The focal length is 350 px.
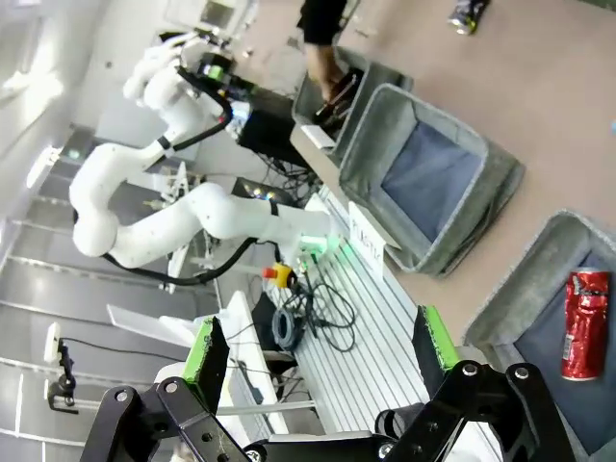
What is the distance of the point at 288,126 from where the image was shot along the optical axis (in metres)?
1.914

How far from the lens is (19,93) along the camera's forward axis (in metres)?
2.258

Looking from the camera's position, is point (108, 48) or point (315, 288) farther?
point (108, 48)

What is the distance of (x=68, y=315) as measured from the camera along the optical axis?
2.727 meters

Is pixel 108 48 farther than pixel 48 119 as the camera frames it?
Yes

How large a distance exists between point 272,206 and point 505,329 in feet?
2.376

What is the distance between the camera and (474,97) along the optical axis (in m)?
0.528

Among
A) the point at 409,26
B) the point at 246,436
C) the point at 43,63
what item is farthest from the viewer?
the point at 43,63

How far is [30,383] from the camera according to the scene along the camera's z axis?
2.100m

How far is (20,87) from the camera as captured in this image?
7.277 feet

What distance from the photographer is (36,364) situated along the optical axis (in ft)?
7.361

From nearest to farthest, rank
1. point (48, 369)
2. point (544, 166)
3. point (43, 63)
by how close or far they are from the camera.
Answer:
point (544, 166), point (48, 369), point (43, 63)

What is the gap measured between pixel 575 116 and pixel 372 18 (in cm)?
64.8

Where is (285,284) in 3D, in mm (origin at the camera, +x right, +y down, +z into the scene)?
(-78, 156, 1167)

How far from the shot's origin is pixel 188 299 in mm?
3650

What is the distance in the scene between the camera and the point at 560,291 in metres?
0.363

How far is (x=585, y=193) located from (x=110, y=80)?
569.1cm

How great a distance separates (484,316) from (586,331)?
133 mm

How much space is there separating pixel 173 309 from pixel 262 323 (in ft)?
7.729

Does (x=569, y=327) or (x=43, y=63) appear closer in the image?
(x=569, y=327)

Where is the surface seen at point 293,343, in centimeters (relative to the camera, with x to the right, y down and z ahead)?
(-4.9, 33.1, 107.0)

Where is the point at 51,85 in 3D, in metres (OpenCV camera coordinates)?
(-2.970, -1.763, 3.009)

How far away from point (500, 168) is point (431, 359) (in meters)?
0.394
